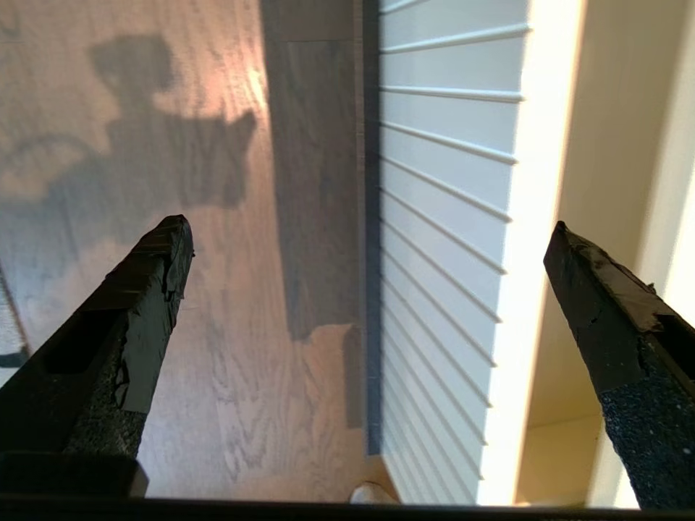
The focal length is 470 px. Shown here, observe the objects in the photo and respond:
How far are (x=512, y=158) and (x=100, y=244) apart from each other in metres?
0.512

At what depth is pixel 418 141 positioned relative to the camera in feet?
0.811

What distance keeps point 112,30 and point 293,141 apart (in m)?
0.219

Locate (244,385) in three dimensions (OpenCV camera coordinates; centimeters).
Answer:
(-14.7, 17.7, 65.6)

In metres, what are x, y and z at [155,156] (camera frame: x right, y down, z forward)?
(-0.219, -0.118, 0.522)

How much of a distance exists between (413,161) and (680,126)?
11.7 centimetres

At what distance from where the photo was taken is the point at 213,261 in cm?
58.1

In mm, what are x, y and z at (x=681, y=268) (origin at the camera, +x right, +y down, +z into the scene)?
(140, 3, 201)

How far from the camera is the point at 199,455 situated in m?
0.679

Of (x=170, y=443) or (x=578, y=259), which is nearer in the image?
(x=578, y=259)

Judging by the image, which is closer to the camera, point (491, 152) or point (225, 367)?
point (491, 152)

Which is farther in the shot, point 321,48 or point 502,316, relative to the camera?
point 321,48

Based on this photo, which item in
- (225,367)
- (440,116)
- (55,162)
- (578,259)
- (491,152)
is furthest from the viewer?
(225,367)

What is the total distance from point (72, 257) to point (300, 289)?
27.9 cm

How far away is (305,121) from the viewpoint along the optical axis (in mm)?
551

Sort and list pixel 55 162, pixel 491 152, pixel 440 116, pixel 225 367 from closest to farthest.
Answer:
1. pixel 491 152
2. pixel 440 116
3. pixel 55 162
4. pixel 225 367

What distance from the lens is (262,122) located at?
53.9 centimetres

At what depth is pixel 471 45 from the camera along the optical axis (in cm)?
18.8

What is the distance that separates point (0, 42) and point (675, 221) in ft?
1.900

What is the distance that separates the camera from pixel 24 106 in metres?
0.473

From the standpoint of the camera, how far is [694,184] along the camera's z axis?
0.188m

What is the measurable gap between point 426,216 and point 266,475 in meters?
0.619

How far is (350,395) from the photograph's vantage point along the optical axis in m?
0.706
